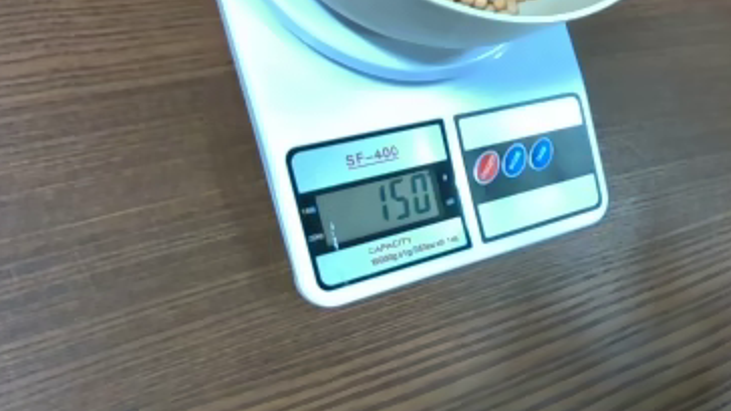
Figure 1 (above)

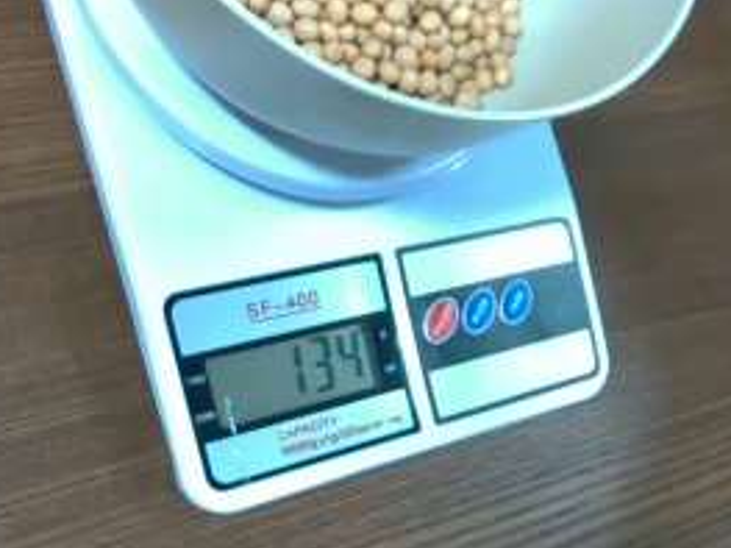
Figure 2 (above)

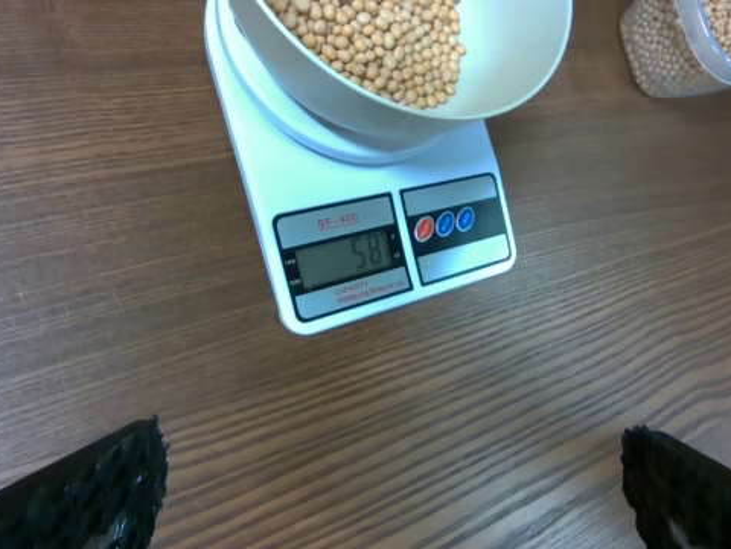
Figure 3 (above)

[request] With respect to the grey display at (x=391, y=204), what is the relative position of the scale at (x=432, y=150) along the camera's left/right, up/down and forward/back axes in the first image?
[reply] right by 1.6 centimetres; up by 2.3 centimetres; forward by 0.7 centimetres
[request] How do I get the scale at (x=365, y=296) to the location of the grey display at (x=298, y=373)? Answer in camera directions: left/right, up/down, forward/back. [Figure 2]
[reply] left by 1.9 centimetres; down by 2.4 centimetres; back by 1.0 centimetres
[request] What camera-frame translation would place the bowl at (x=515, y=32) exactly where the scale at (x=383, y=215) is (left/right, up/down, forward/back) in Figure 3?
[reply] left by 7.0 centimetres; down by 9.5 centimetres; forward by 1.0 centimetres
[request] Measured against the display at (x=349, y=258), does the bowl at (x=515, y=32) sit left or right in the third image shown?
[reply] right
